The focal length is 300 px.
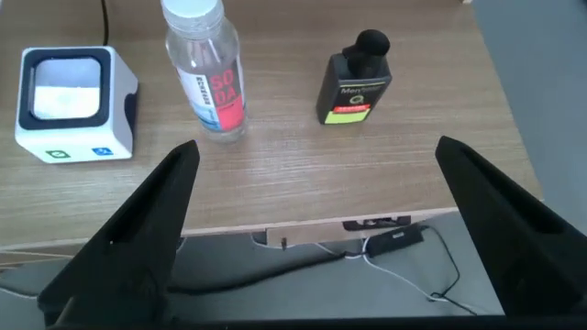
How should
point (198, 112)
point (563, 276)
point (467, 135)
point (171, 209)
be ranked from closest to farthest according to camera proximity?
point (563, 276)
point (171, 209)
point (198, 112)
point (467, 135)

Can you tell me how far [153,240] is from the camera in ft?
0.265

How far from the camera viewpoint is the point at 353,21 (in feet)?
1.526

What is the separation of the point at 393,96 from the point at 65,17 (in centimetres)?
46.7

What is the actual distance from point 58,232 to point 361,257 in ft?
3.101

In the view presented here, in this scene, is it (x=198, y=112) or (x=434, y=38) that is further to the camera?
(x=434, y=38)

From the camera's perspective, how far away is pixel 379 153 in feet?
1.313

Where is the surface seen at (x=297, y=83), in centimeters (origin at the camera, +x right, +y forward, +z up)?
(0.7, 41.8, 11.2)

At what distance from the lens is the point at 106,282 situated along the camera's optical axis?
65mm

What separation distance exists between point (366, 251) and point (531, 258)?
1.069 meters

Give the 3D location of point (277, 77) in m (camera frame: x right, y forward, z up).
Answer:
(-0.021, 0.415, 0.120)

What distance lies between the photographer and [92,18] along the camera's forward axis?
407 millimetres

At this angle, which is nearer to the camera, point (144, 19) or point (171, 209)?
point (171, 209)

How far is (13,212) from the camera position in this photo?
31.2 centimetres

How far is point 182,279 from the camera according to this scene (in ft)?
3.095

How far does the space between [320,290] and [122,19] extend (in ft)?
3.071

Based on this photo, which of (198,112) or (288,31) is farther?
(288,31)

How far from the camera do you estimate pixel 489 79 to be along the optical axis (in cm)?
46.2

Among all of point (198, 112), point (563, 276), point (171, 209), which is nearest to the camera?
point (563, 276)

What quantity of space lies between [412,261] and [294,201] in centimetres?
91.3

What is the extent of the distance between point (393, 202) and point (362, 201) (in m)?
0.040

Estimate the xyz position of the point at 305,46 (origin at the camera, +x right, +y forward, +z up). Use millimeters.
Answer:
(20, 436, 172)

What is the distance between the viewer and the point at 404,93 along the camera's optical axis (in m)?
0.436
